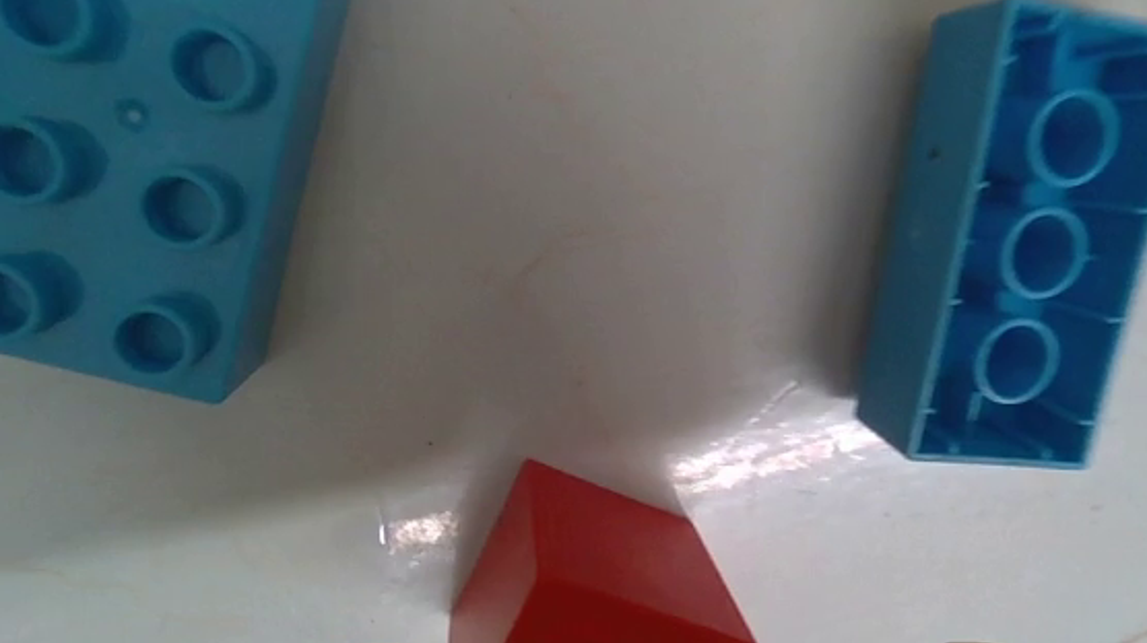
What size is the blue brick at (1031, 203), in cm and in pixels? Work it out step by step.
Real size ≈ 6.3 cm
Endpoints: (974, 460), (1076, 8)
Apparent size = √((1076 - 974)² + (460 - 8)²) = 463 px
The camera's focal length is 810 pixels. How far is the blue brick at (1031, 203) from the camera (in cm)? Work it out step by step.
Depth = focal length · real size / apparent size = 810 · 6.3 / 463 = 11.0 cm
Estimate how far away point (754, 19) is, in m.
0.119
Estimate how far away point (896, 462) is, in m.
0.146
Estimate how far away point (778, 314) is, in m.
0.133
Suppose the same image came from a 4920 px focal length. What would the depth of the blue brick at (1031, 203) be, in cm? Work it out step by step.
Depth = focal length · real size / apparent size = 4920 · 6.3 / 463 = 66.9 cm
